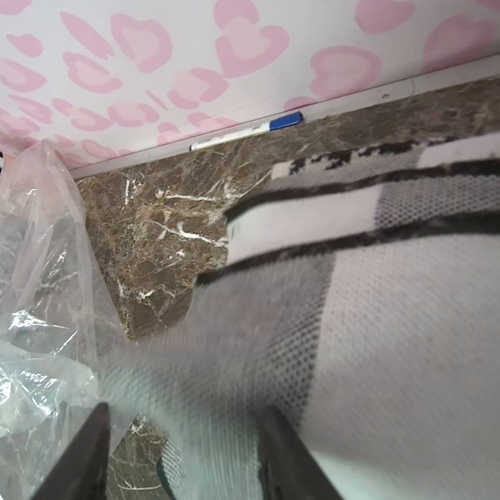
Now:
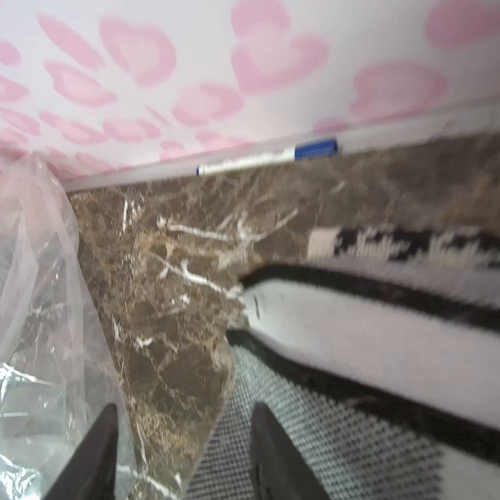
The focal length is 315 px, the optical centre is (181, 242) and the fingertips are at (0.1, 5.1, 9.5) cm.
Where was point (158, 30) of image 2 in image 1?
[158, 24]
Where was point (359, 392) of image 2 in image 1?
[290, 249]
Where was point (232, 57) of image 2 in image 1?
[217, 46]
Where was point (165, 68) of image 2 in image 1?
[164, 56]
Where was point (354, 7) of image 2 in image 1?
[304, 3]
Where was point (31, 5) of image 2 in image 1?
[57, 4]
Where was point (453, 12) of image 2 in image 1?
[373, 5]
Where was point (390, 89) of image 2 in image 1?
[338, 69]
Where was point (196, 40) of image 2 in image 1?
[188, 33]
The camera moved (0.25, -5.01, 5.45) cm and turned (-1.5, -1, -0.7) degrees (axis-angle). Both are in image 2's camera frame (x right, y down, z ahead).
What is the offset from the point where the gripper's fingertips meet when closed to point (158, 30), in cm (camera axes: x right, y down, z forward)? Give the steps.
In image 1: (158, 24)
Lens distortion: small, but non-square pixels can throw off triangulation
Depth by eye ≈ 21.4 cm
Right of the camera ≈ -1.5 cm
Down from the camera ≈ -13.5 cm
Offset = (right, down, depth) - fingertips = (-1.5, -13.5, 21.4) - (0.1, 5.1, 9.5) = (-1.6, -18.6, 11.9) cm
Between the fingers? no
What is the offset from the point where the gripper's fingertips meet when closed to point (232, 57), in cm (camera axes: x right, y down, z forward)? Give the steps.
In image 1: (217, 46)
Lens distortion: small, but non-square pixels can throw off triangulation
Depth by eye ≈ 22.2 cm
Right of the camera ≈ 3.6 cm
Down from the camera ≈ -12.2 cm
Offset = (right, down, depth) - fingertips = (3.6, -12.2, 22.2) - (0.1, 5.1, 9.5) = (3.5, -17.3, 12.7) cm
Between the fingers? no
